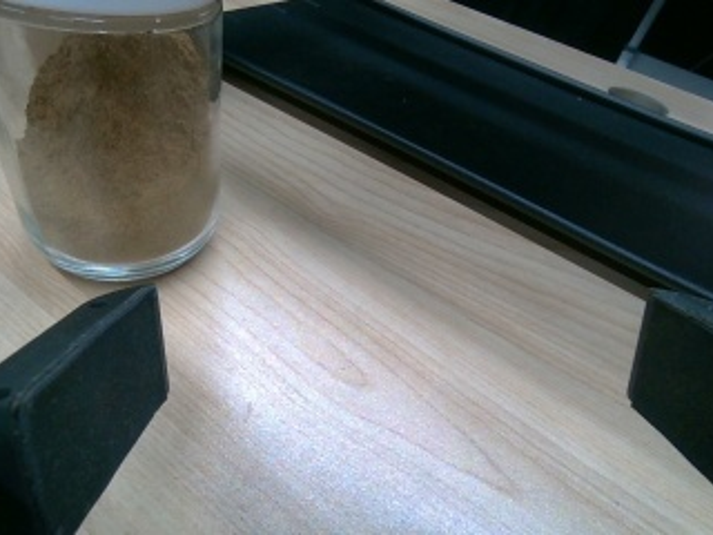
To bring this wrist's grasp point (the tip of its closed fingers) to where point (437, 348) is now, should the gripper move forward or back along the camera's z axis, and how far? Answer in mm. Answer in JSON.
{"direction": "forward", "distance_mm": 38}

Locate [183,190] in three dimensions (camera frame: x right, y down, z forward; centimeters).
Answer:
(-4.6, -2.1, 12.9)

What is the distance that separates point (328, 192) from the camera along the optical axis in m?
0.201

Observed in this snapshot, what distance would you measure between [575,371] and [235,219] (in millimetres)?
127

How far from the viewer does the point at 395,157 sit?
23.8 centimetres

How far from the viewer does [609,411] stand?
0.147 metres

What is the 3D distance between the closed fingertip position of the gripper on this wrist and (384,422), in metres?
0.035

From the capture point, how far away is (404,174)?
226mm

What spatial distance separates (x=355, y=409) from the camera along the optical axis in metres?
0.128

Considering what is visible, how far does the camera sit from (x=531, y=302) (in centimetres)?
17.9

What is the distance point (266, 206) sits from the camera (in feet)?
0.605

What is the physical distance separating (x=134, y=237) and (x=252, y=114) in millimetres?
125

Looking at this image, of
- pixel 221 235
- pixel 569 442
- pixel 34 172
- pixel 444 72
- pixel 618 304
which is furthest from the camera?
pixel 444 72

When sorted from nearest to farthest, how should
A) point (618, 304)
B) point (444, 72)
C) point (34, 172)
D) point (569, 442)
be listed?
point (34, 172), point (569, 442), point (618, 304), point (444, 72)

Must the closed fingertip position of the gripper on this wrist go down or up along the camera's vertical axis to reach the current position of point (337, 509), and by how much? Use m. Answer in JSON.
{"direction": "down", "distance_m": 0.045}

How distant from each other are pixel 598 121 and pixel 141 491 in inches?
12.83

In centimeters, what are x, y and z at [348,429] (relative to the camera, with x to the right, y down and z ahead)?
(-0.2, 4.1, 12.3)

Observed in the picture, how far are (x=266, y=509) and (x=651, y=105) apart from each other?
0.433 meters

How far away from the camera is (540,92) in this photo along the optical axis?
1.086 ft

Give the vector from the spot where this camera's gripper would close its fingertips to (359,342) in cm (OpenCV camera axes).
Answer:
(-0.7, 1.4, 3.3)

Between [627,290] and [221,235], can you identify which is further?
[627,290]

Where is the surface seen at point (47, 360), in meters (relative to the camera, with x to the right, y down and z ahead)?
(-0.039, 0.012, 0.060)

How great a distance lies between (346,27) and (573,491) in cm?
32.3

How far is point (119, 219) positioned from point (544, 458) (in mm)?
128

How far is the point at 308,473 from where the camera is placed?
0.368ft

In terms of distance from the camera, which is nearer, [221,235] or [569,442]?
[569,442]
